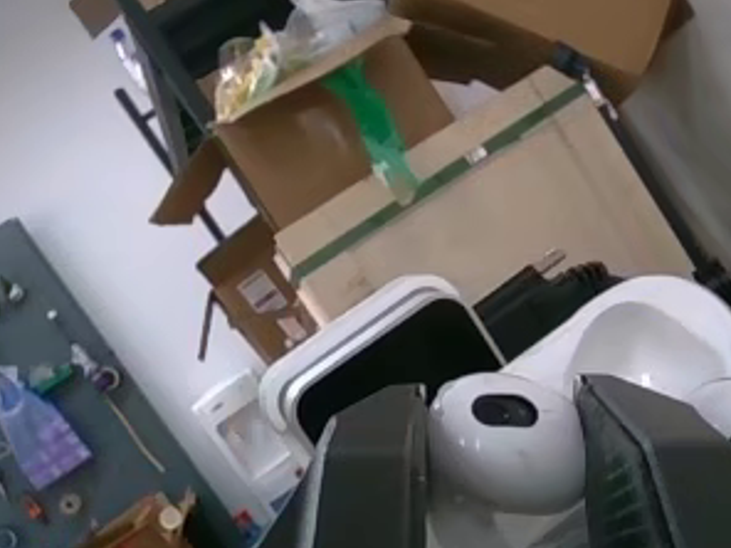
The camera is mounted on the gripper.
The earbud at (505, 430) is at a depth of 4 in.
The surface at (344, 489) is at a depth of 3 in.
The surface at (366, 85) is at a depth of 44 in.
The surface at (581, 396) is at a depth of 4 in.
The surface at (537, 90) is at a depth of 44 in.
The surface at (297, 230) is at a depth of 43 in.
